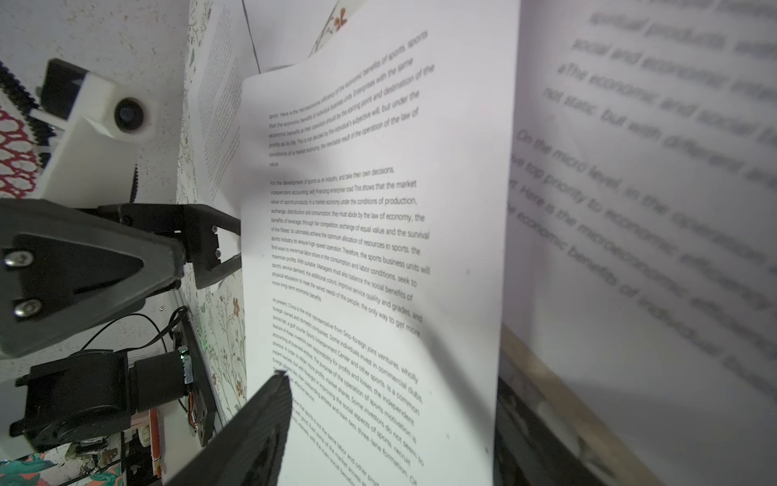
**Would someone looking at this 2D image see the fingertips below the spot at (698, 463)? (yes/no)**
no

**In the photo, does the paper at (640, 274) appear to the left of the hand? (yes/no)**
no

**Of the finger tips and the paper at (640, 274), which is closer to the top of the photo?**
the paper at (640, 274)

